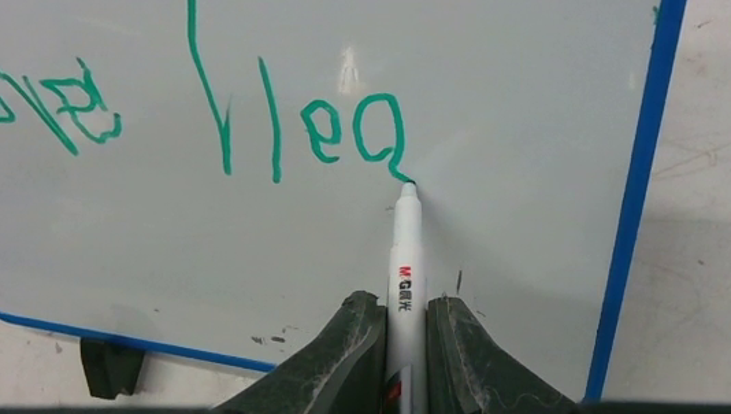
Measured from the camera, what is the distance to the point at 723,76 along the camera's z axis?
0.290 meters

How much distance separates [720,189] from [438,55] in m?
0.188

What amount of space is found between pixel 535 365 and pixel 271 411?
0.162 m

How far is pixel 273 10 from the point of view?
0.554ft

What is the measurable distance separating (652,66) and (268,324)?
0.174 meters

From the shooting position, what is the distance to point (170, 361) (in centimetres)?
30.2

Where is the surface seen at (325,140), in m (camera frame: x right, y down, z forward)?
(-0.012, -0.020, 0.187)

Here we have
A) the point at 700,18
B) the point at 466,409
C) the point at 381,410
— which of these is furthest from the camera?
the point at 700,18

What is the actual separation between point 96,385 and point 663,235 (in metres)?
0.272

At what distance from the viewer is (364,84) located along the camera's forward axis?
0.564ft

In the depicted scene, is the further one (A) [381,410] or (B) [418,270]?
(B) [418,270]

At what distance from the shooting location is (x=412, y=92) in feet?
0.553

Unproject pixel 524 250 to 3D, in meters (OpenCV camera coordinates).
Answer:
(0.051, 0.014, 0.186)

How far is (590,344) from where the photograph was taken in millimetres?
200

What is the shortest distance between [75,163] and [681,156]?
0.874 feet

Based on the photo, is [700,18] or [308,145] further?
[700,18]

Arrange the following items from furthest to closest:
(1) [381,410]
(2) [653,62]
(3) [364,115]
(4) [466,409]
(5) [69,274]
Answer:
1. (5) [69,274]
2. (3) [364,115]
3. (2) [653,62]
4. (1) [381,410]
5. (4) [466,409]

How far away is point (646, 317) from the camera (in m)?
0.257

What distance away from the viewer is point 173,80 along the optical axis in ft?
0.636

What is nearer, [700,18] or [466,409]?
[466,409]

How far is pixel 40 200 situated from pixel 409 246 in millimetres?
168

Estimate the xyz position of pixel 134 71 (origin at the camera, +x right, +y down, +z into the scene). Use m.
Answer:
(-0.073, -0.043, 0.197)

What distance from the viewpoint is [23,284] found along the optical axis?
11.32 inches
